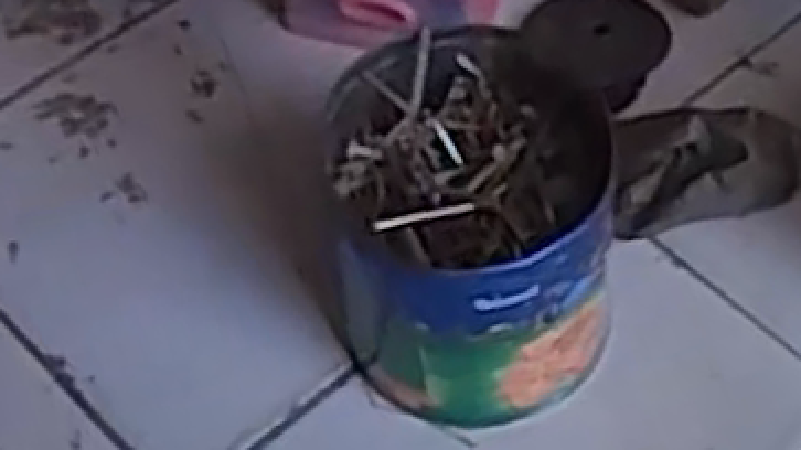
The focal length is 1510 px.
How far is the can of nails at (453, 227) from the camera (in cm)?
79.1
